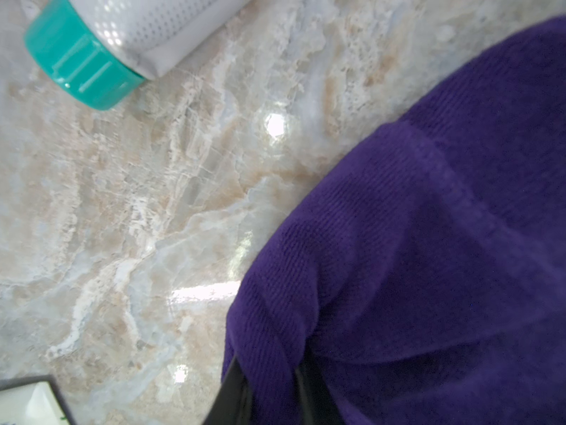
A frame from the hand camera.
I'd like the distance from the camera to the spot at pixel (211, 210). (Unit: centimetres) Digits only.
10.8
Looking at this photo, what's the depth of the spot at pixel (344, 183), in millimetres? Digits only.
90
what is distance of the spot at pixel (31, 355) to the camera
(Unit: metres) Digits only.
0.142
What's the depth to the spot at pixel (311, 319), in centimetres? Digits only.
8.2
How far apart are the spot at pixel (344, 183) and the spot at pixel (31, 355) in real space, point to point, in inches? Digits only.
8.1
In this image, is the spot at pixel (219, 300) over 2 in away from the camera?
yes
